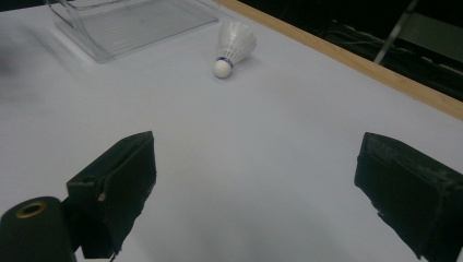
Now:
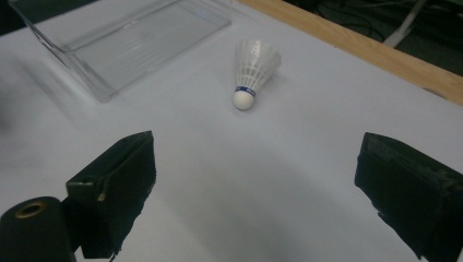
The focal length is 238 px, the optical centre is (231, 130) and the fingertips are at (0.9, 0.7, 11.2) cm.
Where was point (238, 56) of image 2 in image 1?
[220, 36]
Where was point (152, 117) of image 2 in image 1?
[143, 78]
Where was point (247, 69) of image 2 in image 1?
[226, 44]
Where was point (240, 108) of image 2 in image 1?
[219, 76]
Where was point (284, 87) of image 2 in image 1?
[258, 67]
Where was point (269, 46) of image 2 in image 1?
[246, 27]
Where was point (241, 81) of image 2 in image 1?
[221, 53]
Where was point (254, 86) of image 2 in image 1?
[232, 59]
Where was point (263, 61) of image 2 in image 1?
[240, 40]
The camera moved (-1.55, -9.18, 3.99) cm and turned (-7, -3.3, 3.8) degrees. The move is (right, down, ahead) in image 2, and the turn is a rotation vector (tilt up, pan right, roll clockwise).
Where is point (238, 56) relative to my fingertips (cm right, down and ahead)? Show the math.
Same point in image 1: (220, 36)
Lens distortion: small
Without the rotation = (220, 36) rotated by (7, 3.3, -3.8) degrees = (226, 1)
Disparity in y = 1 − 56 = -55 px
Pixels from centre = 1 − 130 = -129 px
Depth = (focal length × move down − pixels from centre × move ahead) / disparity = (238 × (-9.18) − (-129) × 3.99) / (-55) = (-2184.84 − (-514.71)) / (-55) = -1670.13 / (-55) = 30.4 cm
Right of the camera ≈ 1.0 cm
Down from the camera ≈ -9.6 cm
From the fingertips = (right, down, depth) − fingertips = (1.0, -9.6, 30.4) − (0.9, 0.7, 11.2) = (0.1, -10.3, 19.2) cm
Between the fingers? no
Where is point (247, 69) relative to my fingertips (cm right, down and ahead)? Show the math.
Same point in image 1: (226, 44)
Lens distortion: small
Without the rotation = (226, 44) rotated by (7, 3.3, -3.8) degrees = (233, 10)
Disparity in y = 10 − 69 = -59 px
Pixels from centre = 10 − 130 = -120 px
Depth = (focal length × move down − pixels from centre × move ahead) / disparity = (238 × (-9.18) − (-120) × 3.99) / (-59) = (-2184.84 − (-478.8)) / (-59) = -1706.04 / (-59) = 28.9 cm
Right of the camera = (x − centre x) × depth / focal length = (247 − 231) × 28.9 / 238 = 1.9 cm
Down from the camera = (y − centre y) × depth / focal length = (69 − 130) × 28.9 / 238 = -7.4 cm
From the fingertips = (right, down, depth) − fingertips = (1.9, -7.4, 28.9) − (0.9, 0.7, 11.2) = (1.0, -8.1, 17.7) cm
Between the fingers? no
